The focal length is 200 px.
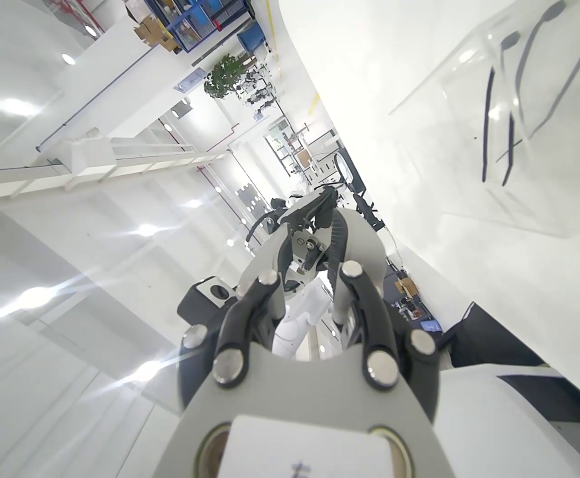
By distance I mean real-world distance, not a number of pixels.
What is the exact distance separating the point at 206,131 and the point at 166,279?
469.4 centimetres

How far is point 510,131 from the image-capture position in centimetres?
11.9

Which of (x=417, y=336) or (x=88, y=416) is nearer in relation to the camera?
(x=417, y=336)

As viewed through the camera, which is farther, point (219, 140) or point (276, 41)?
point (219, 140)

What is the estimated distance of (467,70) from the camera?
0.124m

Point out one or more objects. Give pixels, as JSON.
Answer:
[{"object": "clear plastic tray", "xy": [458, 72]}]

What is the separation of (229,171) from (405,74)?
7435 millimetres

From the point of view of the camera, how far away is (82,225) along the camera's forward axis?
3734mm

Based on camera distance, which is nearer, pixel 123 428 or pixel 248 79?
pixel 123 428

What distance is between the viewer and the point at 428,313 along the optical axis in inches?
164.66

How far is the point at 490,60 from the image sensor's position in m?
0.109

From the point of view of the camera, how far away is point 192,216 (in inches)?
219.08

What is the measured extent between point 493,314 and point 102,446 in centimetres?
579.0

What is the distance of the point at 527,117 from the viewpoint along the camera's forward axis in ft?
0.350

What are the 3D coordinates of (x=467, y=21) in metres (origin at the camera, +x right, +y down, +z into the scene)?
(0.087, -0.109, 0.109)

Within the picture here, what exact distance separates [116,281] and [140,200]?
1.898 m

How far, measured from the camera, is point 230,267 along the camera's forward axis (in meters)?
5.795

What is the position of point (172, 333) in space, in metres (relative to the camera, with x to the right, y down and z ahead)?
(-2.727, 2.228, 4.079)
